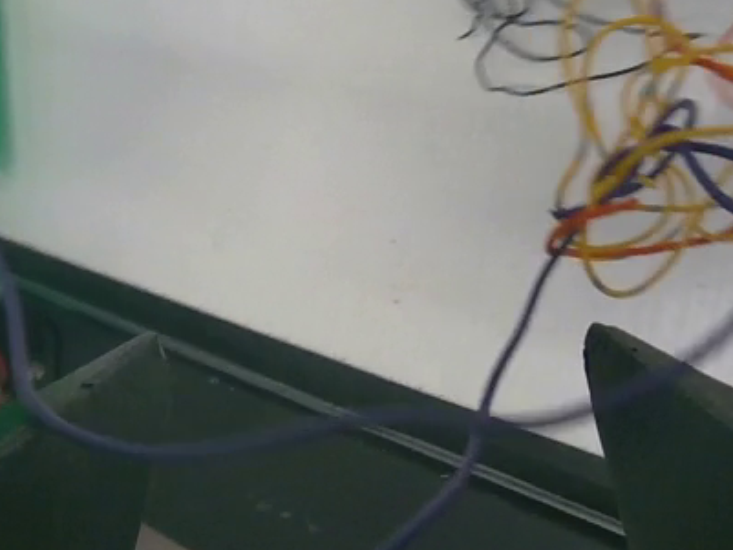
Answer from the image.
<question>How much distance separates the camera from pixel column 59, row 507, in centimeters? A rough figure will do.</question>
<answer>about 10 cm</answer>
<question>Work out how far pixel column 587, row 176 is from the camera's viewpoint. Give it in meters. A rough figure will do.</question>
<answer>about 0.27 m</answer>
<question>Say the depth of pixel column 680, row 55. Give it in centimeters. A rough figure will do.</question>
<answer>about 25 cm</answer>
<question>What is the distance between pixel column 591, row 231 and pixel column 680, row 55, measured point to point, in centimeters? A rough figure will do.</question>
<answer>about 7 cm</answer>
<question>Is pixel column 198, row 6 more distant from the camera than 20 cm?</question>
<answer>yes</answer>
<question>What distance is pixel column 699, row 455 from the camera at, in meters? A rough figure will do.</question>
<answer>about 0.10 m</answer>
